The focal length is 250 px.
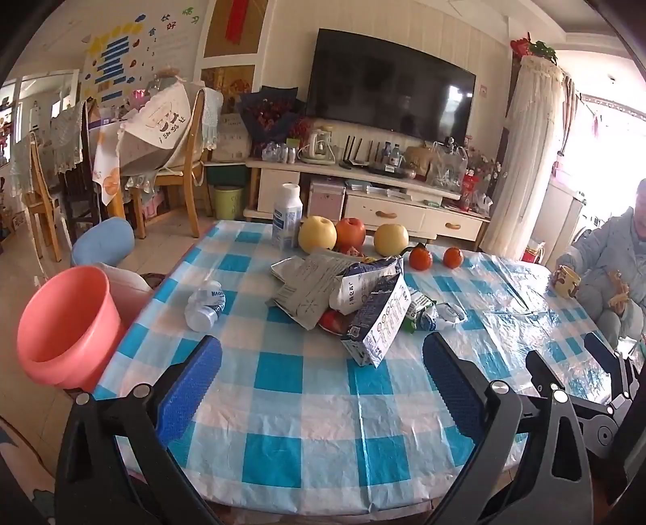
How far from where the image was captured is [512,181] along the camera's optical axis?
4.547 ft

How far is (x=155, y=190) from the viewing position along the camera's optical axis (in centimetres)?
145.8

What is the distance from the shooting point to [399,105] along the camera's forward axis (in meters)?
1.417

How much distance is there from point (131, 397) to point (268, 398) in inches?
8.50

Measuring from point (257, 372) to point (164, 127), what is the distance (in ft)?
4.105

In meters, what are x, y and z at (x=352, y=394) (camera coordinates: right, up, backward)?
(0.032, -0.149, -0.265)

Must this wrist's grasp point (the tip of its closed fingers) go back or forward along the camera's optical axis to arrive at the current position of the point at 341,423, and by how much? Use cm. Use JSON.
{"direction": "forward", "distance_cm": 10.0}

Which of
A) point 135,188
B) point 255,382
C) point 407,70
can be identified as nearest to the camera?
point 255,382

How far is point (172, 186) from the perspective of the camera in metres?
1.632

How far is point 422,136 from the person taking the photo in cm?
153.9

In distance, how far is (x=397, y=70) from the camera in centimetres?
126.1

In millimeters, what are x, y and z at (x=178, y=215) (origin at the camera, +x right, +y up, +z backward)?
(-1121, 402, -1644)

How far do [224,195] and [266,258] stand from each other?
4.069 ft

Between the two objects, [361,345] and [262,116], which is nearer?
[361,345]

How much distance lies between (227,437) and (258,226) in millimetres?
504

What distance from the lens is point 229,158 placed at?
1444 mm

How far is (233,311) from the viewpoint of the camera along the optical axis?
35.2 centimetres

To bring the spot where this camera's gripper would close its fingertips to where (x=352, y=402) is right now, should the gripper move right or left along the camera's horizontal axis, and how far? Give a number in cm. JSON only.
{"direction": "right", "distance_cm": 3.2}

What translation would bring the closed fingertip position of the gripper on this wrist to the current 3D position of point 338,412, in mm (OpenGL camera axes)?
(16, -125, -112)

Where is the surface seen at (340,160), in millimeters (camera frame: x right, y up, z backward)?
(109, 761, -1650)

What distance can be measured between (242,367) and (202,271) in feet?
0.732

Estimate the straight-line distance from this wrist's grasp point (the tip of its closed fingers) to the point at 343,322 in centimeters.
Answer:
20.9

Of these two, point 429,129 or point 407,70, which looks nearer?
point 407,70

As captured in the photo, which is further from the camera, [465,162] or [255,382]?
[465,162]

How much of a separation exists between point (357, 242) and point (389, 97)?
144.8cm

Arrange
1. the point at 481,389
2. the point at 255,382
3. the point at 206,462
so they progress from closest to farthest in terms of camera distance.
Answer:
the point at 481,389 < the point at 206,462 < the point at 255,382

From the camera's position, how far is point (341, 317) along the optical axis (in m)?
0.337
